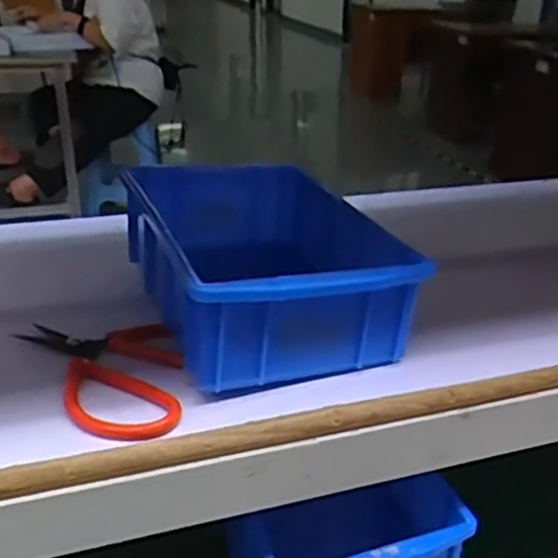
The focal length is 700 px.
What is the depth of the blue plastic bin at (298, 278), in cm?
43.7
